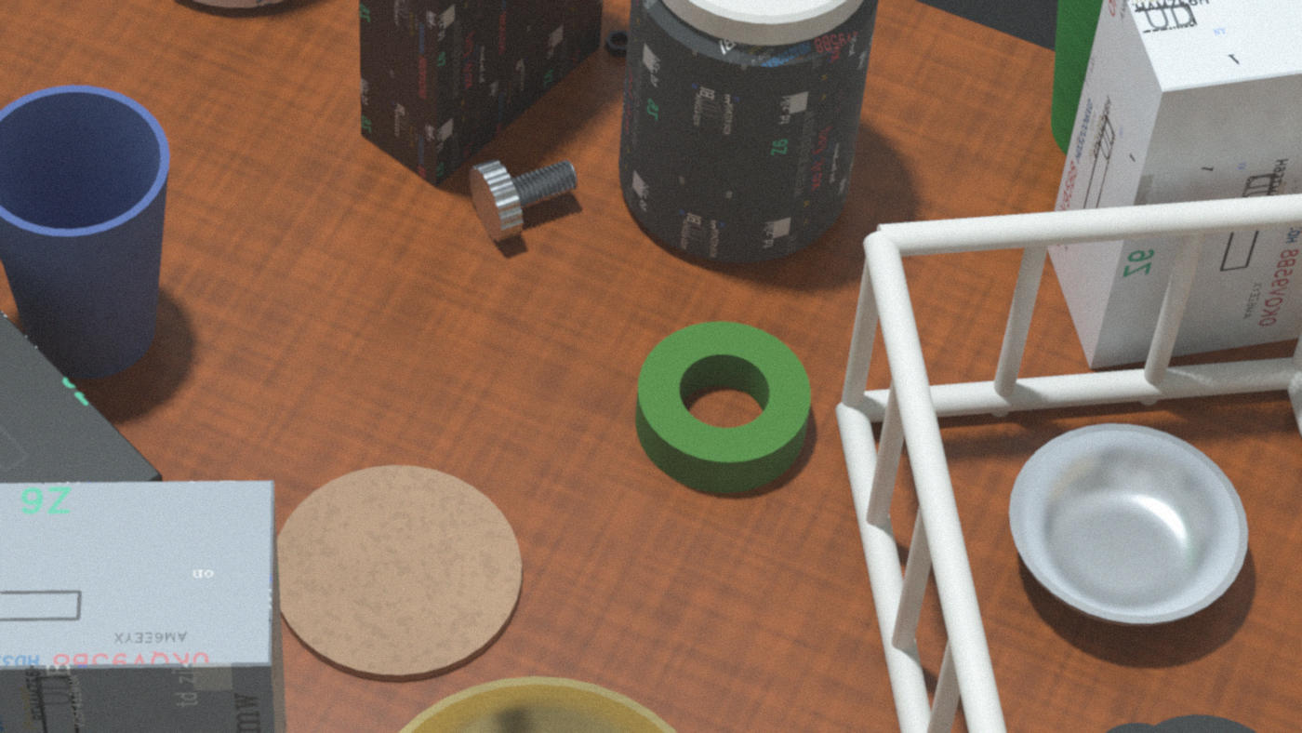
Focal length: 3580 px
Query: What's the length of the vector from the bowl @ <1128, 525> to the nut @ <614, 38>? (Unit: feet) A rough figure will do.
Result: Close to 1 foot.
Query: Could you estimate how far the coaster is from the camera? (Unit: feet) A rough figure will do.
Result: About 4 feet.
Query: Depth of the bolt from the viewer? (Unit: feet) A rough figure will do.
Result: It's roughly 4 feet from the lens.
